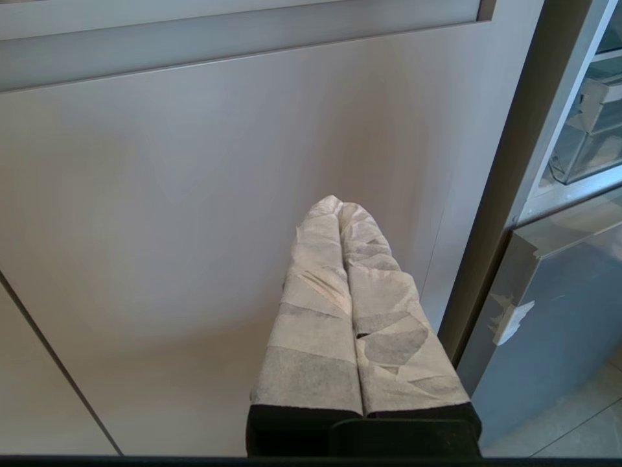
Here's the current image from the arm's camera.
the beige cabinet door located at (145,194) observed depth: 34.0 centimeters.
deeper object, the spot at (200,194) vs the spot at (97,56): The spot at (200,194).
Euclidean the beige cabinet door located at (145,194)–the spot at (190,130): 6.4 centimeters.
depth at the spot at (405,47): 37.8 centimeters.
